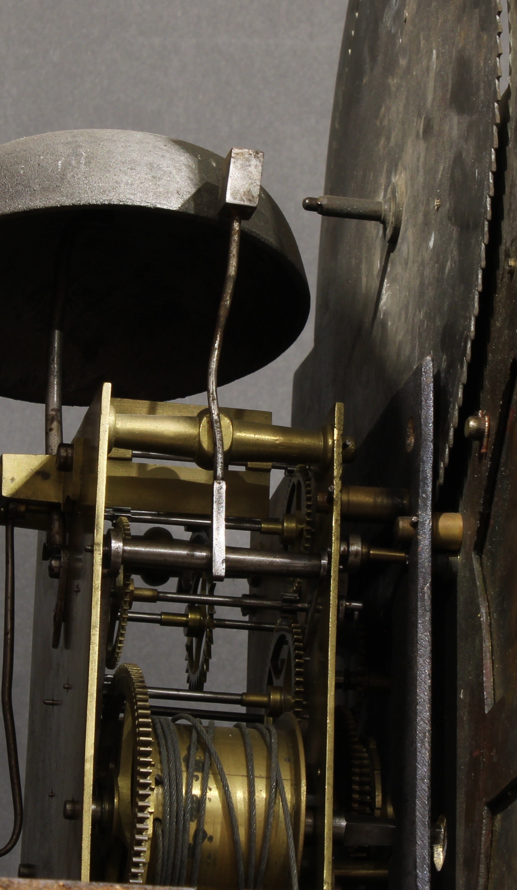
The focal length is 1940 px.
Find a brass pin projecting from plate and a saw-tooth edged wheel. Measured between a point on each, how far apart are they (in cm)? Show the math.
Brass pin projecting from plate: pixel (439, 530), depth ≈ 51.0 cm
Saw-tooth edged wheel: pixel (126, 781), depth ≈ 50.7 cm
Gap across the image ≈ 10.5 cm
Depth gap = 51.0 − 50.7 = 0.3 cm
Distance = √(gap across the image² + depth gap²) = √(10.5² + 0.3²) = 10.5 cm
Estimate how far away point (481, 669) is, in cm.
47.9
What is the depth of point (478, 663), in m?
0.482
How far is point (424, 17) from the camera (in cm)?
56.4
